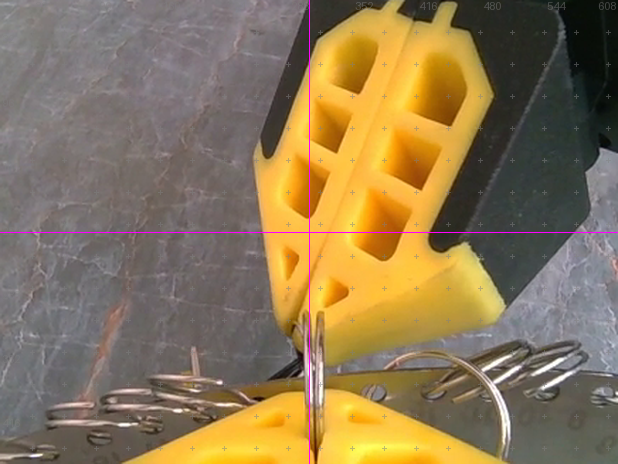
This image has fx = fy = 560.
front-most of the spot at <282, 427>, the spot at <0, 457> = the spot at <282, 427>
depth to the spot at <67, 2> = 11.9 inches
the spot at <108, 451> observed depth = 4.3 inches
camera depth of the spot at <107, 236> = 8.8 inches
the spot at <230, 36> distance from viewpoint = 12.0 inches
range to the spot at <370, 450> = 2.9 inches
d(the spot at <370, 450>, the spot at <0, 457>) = 3.1 inches
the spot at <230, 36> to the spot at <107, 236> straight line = 5.6 inches
